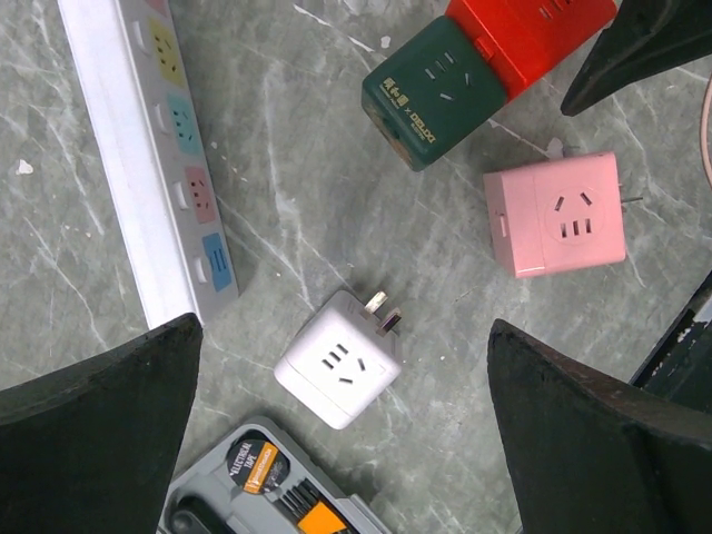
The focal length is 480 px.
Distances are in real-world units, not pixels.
> The spot at (600,180) to the spot at (238,393), how far?
10.7 inches
> what is distance of the spot at (201,457) to the camera
13.8 inches
> For the log: distance between the spot at (201,457) and the spot at (406,146)?
10.4 inches
> At what distance from the camera does the spot at (238,393) appear?
13.7 inches
> Give me the range from the camera to the spot at (142,234).
9.8 inches
> The spot at (406,146) is how far from the camera?
9.9 inches
